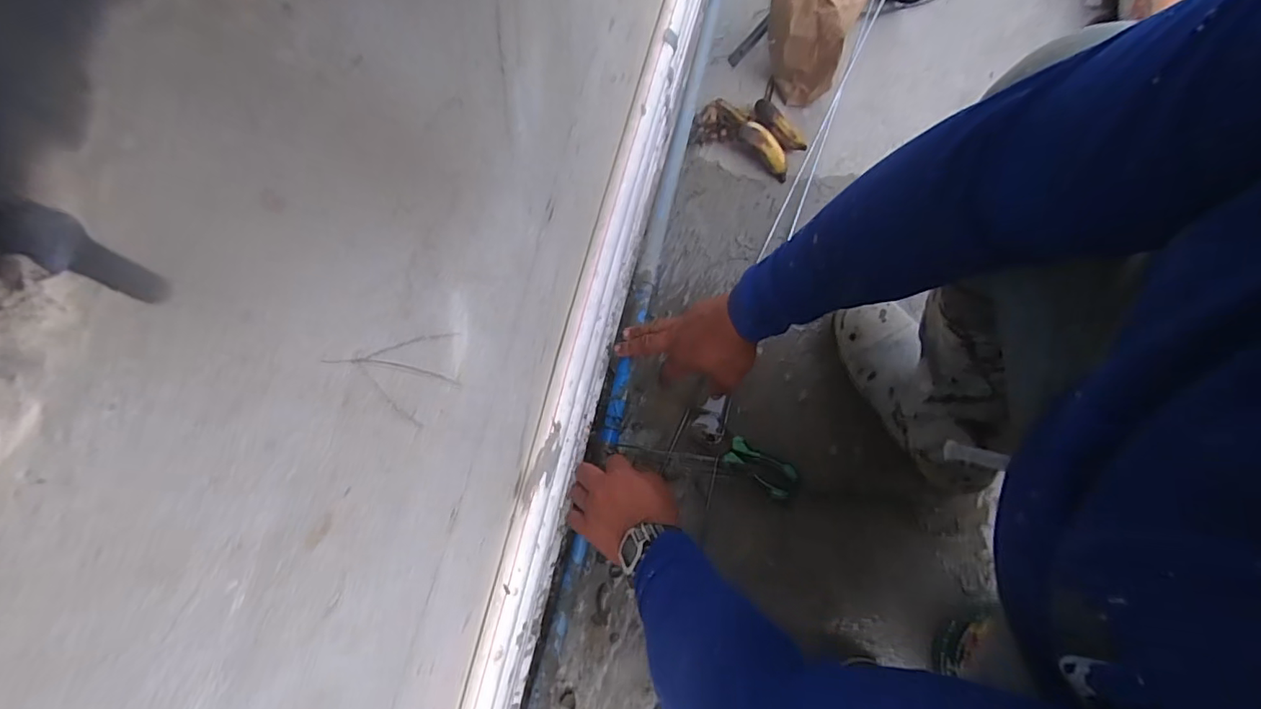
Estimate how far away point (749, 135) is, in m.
0.82
